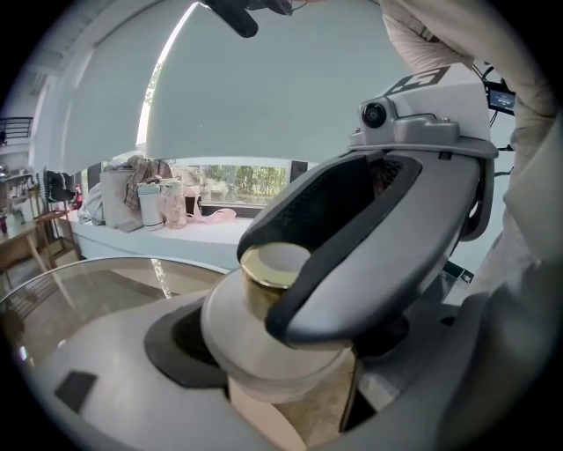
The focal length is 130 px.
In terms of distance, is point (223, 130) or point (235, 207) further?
point (235, 207)

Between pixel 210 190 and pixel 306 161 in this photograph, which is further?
pixel 210 190

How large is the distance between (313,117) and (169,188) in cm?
64.2

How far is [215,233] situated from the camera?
45.2cm

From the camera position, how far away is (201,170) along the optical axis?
724mm

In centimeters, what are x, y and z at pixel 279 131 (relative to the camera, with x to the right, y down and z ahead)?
(-1.8, -38.8, 49.0)

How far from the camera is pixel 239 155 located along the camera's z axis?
511mm

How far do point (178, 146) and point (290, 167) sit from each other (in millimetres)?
534

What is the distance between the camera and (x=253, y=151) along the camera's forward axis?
20.07 inches

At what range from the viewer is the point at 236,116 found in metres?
0.455

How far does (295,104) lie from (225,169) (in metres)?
0.507

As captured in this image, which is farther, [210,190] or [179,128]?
[210,190]

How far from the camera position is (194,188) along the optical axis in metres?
0.518

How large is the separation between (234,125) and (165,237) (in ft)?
1.684

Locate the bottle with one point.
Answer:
[265,299]

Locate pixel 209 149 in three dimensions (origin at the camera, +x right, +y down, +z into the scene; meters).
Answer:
(-0.320, -0.326, 0.488)

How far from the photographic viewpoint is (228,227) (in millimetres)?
520

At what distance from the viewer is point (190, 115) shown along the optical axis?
42.6 cm
